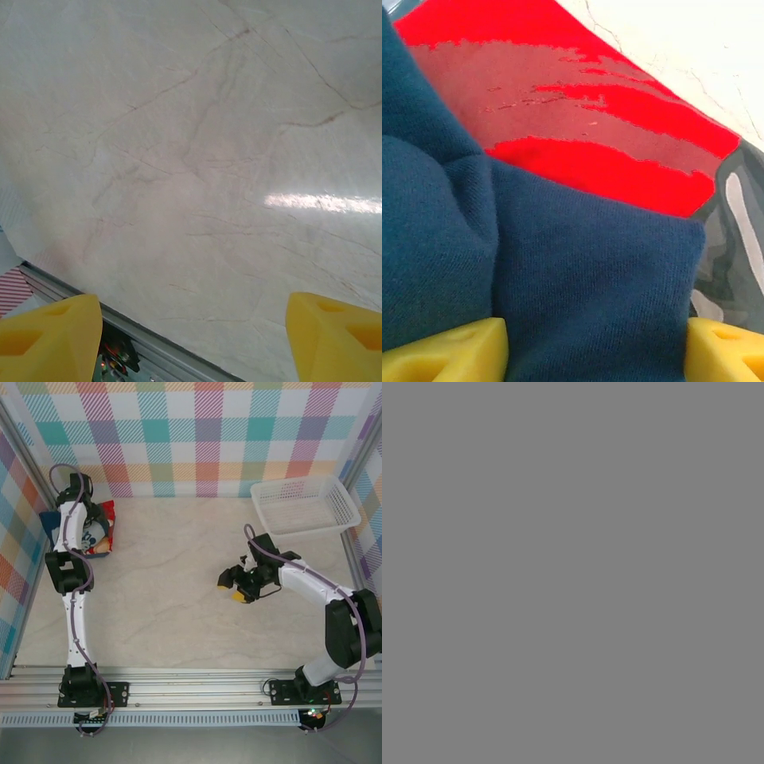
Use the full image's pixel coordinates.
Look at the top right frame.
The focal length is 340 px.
To face the red cloth t-shirt at pixel (579, 130) head-on, the hand should translate 0.2 inches to the left and 1.9 inches up.
Relative to the gripper, the dark navy cloth t-shirt at pixel (423, 216) is on the left.
In the end effector frame, the vertical misalignment between the approach axis and the dark navy cloth t-shirt at pixel (423, 216) is 1.5 inches up.
